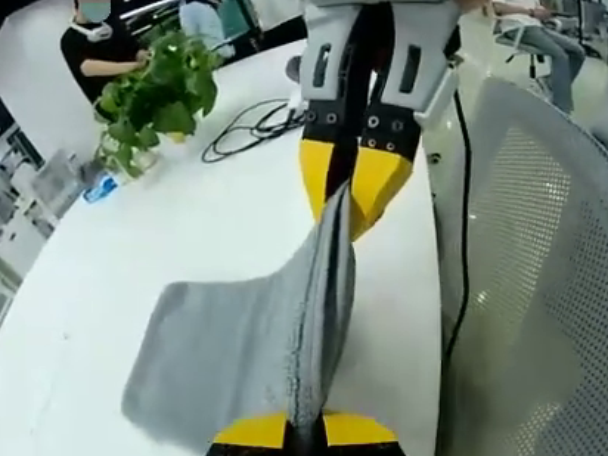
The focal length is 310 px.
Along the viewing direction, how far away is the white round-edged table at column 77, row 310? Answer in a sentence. The white round-edged table at column 77, row 310 has a depth from the camera of 475 millimetres.
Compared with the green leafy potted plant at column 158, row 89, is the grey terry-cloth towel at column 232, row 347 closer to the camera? yes
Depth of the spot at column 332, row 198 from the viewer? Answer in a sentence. The estimated depth of the spot at column 332, row 198 from the camera is 152 millimetres.
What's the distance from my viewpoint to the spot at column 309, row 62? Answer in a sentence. The distance between the lens and the spot at column 309, row 62 is 157 millimetres.
